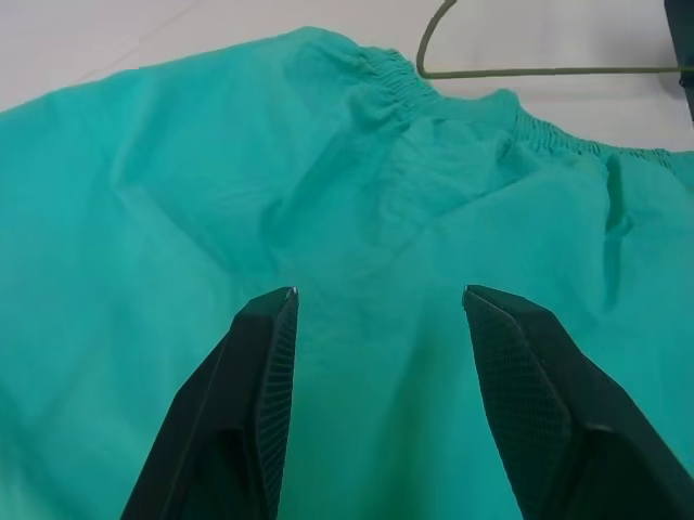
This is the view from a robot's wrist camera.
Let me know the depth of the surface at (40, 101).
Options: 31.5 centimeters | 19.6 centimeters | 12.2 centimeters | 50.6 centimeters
19.6 centimeters
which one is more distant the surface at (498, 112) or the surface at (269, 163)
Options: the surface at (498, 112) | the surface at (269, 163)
the surface at (498, 112)
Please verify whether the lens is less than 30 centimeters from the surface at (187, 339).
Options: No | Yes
Yes
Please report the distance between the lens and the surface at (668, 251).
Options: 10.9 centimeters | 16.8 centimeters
16.8 centimeters
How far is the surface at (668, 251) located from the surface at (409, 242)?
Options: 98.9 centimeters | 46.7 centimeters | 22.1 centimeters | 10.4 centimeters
10.4 centimeters
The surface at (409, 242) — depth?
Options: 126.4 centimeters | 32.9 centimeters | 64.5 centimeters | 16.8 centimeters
16.8 centimeters
